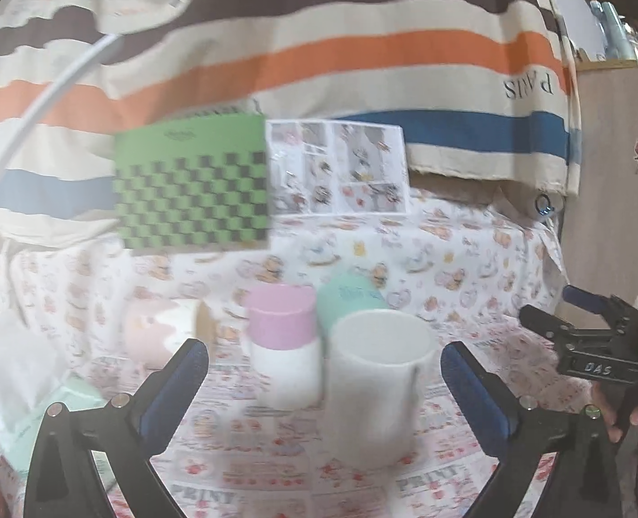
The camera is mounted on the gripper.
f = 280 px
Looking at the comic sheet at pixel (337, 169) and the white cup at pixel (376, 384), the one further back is the comic sheet.
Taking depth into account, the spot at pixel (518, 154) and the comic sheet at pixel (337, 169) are 307 mm apart.
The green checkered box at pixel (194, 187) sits 250 mm from the camera.
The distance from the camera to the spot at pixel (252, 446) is 190 mm.
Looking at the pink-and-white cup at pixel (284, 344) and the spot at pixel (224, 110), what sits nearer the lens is the pink-and-white cup at pixel (284, 344).
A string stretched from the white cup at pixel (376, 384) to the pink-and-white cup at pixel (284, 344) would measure 94 mm.
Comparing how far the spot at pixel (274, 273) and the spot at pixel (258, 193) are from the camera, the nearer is the spot at pixel (258, 193).
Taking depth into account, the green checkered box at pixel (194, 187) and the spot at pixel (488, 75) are 452 mm apart.
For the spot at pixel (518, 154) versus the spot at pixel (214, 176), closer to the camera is the spot at pixel (214, 176).
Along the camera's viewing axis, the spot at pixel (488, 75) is 303 mm out.
